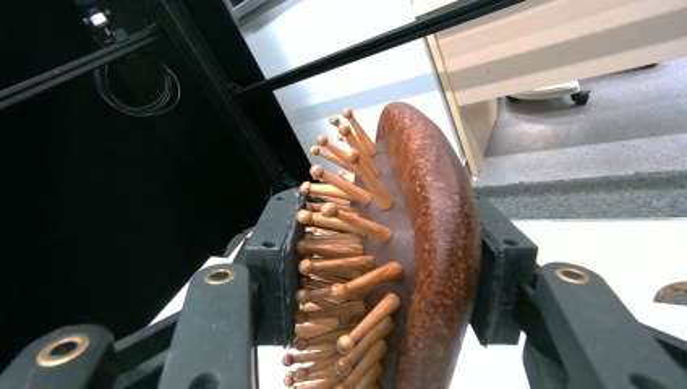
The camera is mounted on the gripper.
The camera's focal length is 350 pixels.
In camera coordinates, the hairbrush near (413, 243) has a depth of 7.5 cm.
Depth comparison of point (248, 208) and point (166, 242): the farther is point (248, 208).
In camera coordinates, point (640, 174) has a depth of 110.8 cm.
Point (307, 128) is at a depth of 167.1 cm.
Of the two, point (454, 201) and point (332, 255), the farther is point (332, 255).
The depth at point (451, 182) is 7.4 cm.
The segment joining the hairbrush near (413, 243) and point (332, 255) has a length of 2.6 cm.
